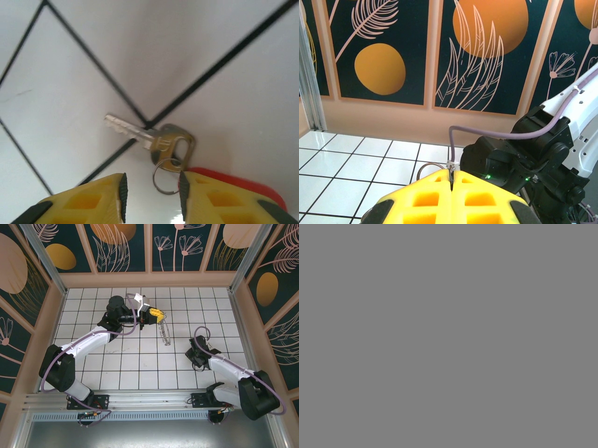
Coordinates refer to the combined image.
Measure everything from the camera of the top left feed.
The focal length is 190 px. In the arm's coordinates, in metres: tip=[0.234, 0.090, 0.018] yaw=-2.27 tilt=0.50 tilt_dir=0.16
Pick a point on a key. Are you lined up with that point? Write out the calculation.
Key: at (148, 135)
Where the gripper would land: (159, 173)
Offset right in the picture ≈ -0.006 m
Offset up in the picture ≈ 0.021 m
Picture right, in the arm's axes = (cos(yaw), sin(yaw)) = (cos(-2.27), sin(-2.27)) = (-0.644, -0.765)
Picture up, in the arm's axes = (-sin(yaw), cos(yaw)) = (0.765, -0.644)
Move = offset right × picture right + offset up × picture up = -0.006 × (-0.644, -0.765) + 0.021 × (0.765, -0.644) = (0.020, -0.009) m
New position = tip + move = (0.234, 0.090) + (0.020, -0.009) = (0.254, 0.081) m
Length of the move = √(0.020² + (-0.009)²) = 0.022 m
Lined up (within 0.02 m)? 0.022 ≥ 0.02, so no
